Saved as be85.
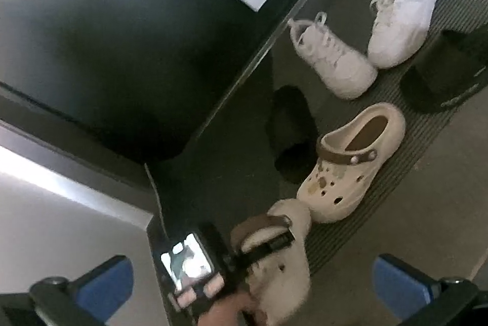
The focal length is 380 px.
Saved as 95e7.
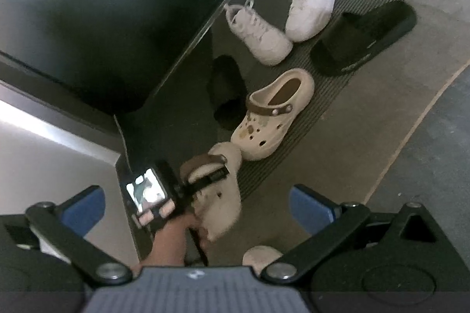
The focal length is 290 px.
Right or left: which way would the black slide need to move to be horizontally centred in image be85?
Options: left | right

left

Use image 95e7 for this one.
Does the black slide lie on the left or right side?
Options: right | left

right

